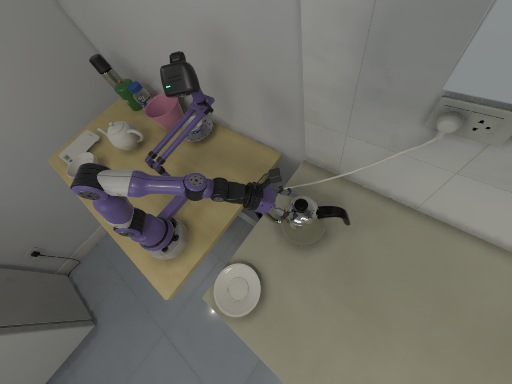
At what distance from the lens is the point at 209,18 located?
563mm

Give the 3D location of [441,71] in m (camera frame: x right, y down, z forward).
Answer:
(0.302, -0.196, 0.340)

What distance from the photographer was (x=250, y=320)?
1.991 feet

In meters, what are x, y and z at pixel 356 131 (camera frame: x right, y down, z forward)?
(0.263, -0.159, 0.548)

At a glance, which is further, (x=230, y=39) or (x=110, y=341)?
(x=110, y=341)

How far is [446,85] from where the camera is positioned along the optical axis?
0.253 feet

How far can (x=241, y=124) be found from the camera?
928 mm

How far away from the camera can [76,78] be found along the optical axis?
4.301 ft

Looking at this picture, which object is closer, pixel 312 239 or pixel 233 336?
pixel 312 239

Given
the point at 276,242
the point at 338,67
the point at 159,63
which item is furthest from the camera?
the point at 159,63

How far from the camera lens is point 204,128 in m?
1.047

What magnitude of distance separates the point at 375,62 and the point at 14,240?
7.357 feet

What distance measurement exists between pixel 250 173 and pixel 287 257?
368 mm

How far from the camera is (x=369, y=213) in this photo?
67.0 cm

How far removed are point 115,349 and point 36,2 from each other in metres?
2.108

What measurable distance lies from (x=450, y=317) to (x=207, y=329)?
133.0 cm

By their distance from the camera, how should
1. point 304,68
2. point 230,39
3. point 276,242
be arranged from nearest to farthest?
point 304,68 < point 230,39 < point 276,242

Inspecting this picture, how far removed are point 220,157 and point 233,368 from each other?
1.260 meters

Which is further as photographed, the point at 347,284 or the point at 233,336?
the point at 233,336

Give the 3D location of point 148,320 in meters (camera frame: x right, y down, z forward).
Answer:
(-0.772, 0.923, 1.500)

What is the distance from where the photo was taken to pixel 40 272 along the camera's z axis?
1670 mm

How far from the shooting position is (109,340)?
149.7 centimetres

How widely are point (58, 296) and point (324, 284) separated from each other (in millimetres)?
1947
